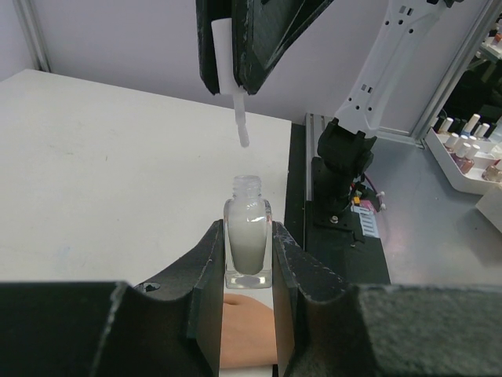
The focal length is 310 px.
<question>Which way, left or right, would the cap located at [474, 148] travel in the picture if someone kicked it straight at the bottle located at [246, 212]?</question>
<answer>left</answer>
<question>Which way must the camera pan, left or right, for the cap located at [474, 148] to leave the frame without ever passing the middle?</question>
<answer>left</answer>
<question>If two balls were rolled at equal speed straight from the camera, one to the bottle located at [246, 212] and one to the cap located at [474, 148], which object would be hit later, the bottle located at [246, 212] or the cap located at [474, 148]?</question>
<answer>the cap</answer>
